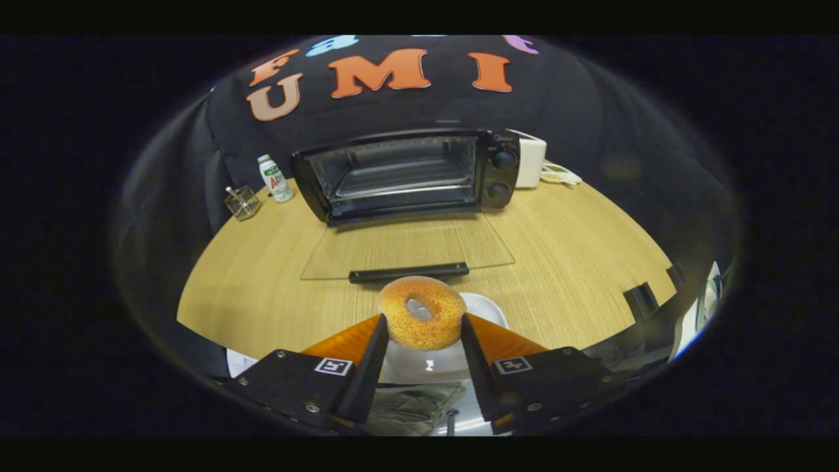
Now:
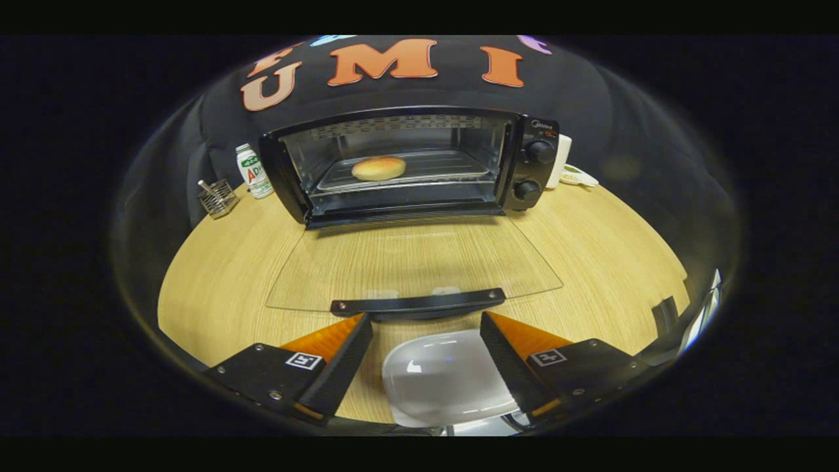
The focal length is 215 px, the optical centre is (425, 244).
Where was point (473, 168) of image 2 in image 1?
[457, 174]
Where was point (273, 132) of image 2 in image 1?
[299, 153]
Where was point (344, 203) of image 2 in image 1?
[356, 206]
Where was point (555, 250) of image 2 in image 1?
[525, 239]
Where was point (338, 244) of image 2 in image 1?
[353, 237]
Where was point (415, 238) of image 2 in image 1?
[412, 231]
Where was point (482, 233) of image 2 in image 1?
[464, 226]
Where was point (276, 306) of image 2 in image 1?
[306, 278]
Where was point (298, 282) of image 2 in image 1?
[323, 265]
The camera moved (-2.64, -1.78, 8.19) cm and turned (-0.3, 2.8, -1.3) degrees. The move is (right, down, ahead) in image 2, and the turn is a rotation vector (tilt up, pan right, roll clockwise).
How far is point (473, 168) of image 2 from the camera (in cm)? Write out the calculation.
In image 1: (457, 174)
Lens distortion: too large to triangulate
Estimated depth ≈ 27.8 cm
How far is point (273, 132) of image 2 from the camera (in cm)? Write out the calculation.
In image 1: (299, 153)
Lens distortion: too large to triangulate
Estimated depth ≈ 15.6 cm
